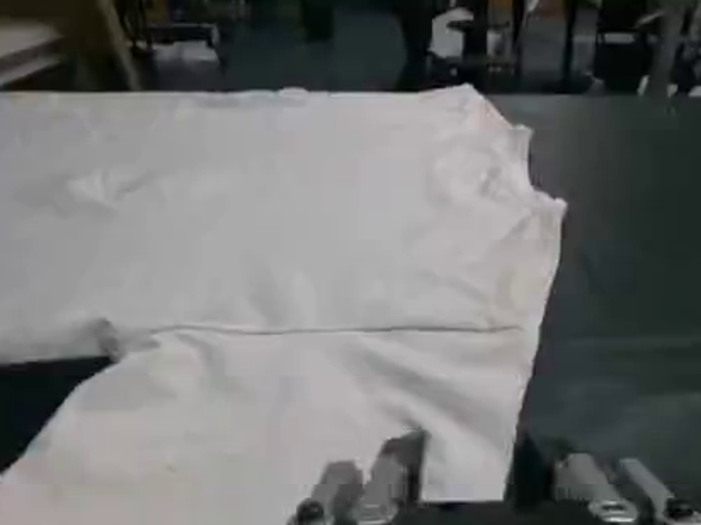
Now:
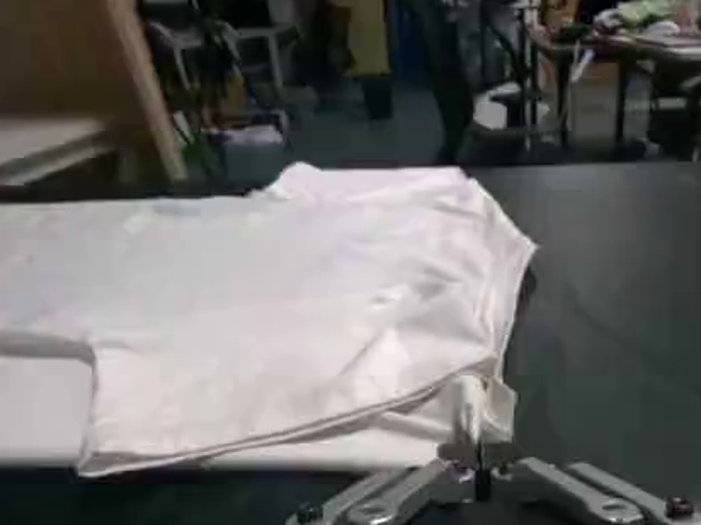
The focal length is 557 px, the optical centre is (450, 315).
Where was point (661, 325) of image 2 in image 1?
[654, 226]
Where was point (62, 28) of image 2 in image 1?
out of view
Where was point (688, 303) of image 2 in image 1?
[672, 211]
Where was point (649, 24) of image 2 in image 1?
out of view
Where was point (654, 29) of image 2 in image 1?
out of view
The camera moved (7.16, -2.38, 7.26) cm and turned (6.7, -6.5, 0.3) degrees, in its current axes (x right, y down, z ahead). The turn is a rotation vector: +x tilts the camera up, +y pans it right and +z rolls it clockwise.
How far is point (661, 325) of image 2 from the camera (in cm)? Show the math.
In image 1: (654, 226)
Lens distortion: small
Without the rotation = (654, 226) rotated by (-6.7, 6.5, -0.3) degrees = (726, 288)
Shift in x = 726 − 661 = 65 px
Pixels from centre = 726 − 450 = 276 px
Depth = (focal length × move right − pixels from centre × move ahead) ÷ shift = (557 × 7.16 − 276 × 7.26) ÷ 65 = (3988.12 − 2003.76) ÷ 65 = 1984.36 ÷ 65 = 30.5 cm
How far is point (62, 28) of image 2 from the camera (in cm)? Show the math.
In image 1: out of view, so can't triangulate
Estimated depth ≈ 129.6 cm
